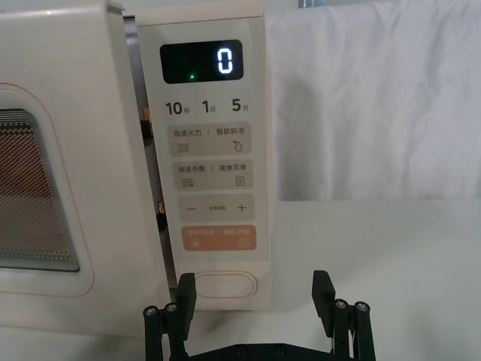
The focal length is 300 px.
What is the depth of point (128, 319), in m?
0.206
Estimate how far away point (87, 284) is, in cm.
19.7
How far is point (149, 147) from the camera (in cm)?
21.1
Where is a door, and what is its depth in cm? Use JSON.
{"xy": [98, 151], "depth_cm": 16.2}
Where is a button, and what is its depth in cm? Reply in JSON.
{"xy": [223, 286], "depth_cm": 25.2}
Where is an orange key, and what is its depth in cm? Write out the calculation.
Location: (218, 238)
Edge pixels: (182, 238), (255, 238)
Span in the image = 255 - 182 = 73 px
Actual span ≈ 5.9 cm
Depth = focal length · actual span / span in the image = 300 · 5.9 / 73 = 24.2 cm
